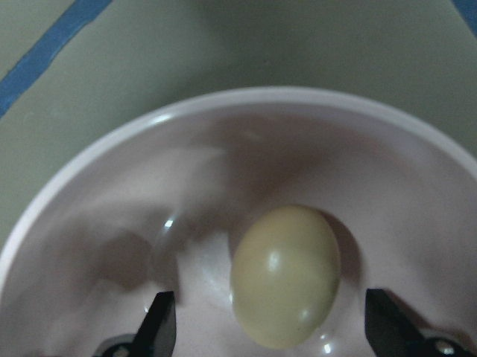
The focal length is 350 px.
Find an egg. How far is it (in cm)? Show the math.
Position in the image: (285, 275)
Endpoints: (230, 277), (340, 277)
Apparent size = 340 - 230 = 110 px
Real size ≈ 4.2 cm
Distance = focal length · real size / apparent size = 350 · 4.2 / 110 = 13.4 cm
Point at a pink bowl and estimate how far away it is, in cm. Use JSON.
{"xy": [112, 156], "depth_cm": 13.6}
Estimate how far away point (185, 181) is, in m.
0.146
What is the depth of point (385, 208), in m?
0.147
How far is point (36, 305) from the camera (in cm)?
11.4
